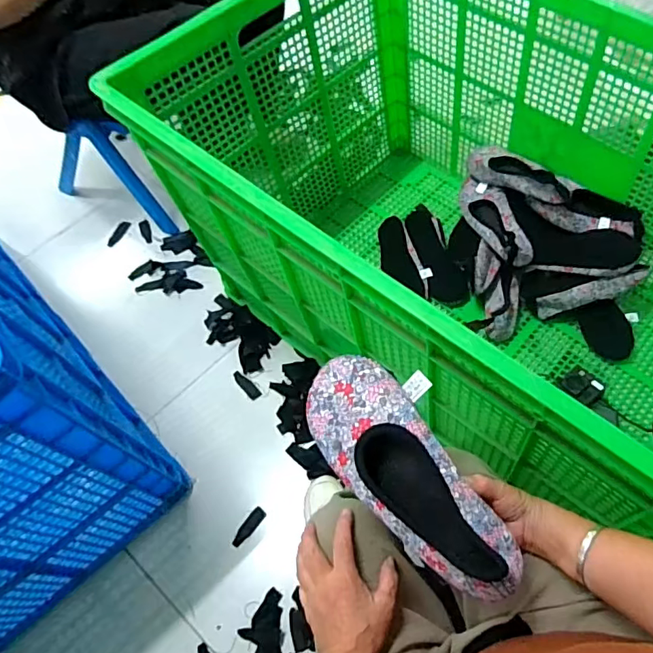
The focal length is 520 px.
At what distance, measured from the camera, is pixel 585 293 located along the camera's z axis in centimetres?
102.8

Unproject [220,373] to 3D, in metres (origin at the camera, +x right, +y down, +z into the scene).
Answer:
(-0.215, 0.108, 1.191)

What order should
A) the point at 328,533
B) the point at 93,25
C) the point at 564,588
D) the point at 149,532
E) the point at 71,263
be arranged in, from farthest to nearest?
the point at 71,263
the point at 93,25
the point at 149,532
the point at 328,533
the point at 564,588

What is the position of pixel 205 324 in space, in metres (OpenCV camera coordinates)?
(-0.258, 0.003, 1.263)

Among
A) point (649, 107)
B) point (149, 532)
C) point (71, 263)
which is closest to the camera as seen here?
point (649, 107)

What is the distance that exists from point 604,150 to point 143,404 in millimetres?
1101

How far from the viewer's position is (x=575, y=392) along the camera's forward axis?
3.172 ft

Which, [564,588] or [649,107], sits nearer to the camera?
[564,588]

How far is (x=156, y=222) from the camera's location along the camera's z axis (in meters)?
1.439

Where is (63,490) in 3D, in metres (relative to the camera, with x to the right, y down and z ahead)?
(-0.370, 0.244, 0.833)

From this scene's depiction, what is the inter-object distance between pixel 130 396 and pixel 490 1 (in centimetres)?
108.6

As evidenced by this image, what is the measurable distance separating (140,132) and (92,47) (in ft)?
1.634

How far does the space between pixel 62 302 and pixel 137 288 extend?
199 millimetres

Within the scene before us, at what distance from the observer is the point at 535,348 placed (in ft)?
3.551

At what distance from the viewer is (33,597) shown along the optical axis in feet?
3.214

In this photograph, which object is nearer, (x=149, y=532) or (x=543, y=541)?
(x=543, y=541)

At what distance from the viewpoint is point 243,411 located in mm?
1133

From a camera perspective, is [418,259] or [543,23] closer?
[543,23]

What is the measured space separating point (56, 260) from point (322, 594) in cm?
123.3

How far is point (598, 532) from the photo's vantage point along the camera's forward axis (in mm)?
435

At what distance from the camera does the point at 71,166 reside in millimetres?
1468

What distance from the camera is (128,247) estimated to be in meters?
1.448

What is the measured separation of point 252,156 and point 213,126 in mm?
116
